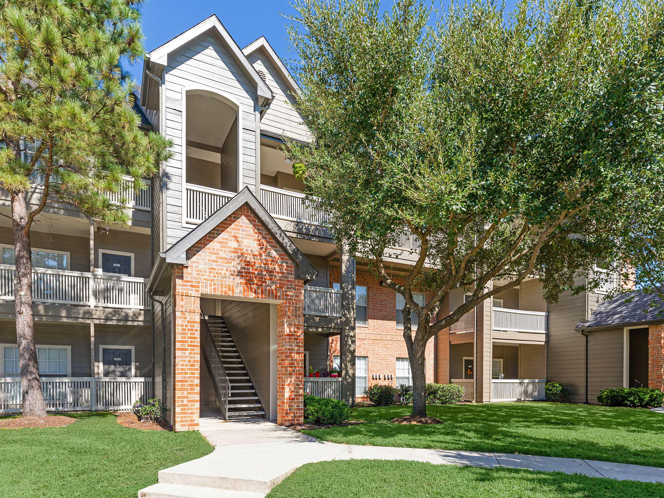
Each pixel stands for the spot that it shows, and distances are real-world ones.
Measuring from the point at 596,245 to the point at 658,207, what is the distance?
10.9ft

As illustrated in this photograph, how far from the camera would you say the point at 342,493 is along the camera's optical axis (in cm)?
606

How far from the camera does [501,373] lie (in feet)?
80.2

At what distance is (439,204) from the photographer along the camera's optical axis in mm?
9428

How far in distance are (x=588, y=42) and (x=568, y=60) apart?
479 mm

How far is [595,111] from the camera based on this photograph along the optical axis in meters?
9.04

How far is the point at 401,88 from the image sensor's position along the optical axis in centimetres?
1125

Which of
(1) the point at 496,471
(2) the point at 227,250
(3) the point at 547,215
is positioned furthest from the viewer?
(2) the point at 227,250

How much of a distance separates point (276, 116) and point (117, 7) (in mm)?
7745

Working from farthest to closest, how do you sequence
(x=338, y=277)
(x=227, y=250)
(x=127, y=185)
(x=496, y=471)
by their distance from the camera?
(x=338, y=277), (x=127, y=185), (x=227, y=250), (x=496, y=471)

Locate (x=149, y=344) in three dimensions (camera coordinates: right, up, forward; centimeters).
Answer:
(-666, -347, 1690)

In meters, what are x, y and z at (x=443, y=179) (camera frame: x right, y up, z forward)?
(2.27, 1.41, 9.48)

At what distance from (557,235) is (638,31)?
193 inches

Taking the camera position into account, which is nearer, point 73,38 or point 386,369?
point 73,38

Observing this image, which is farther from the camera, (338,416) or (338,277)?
(338,277)

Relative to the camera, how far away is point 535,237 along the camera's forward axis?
12539mm

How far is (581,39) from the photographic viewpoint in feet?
32.3

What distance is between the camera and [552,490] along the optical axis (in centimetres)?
620

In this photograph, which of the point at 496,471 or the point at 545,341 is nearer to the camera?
the point at 496,471

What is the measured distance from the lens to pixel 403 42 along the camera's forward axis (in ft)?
37.3

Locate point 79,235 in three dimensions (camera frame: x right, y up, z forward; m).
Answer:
(-9.05, 0.50, 16.58)

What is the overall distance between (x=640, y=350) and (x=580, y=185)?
54.9ft

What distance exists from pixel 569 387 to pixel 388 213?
17569mm
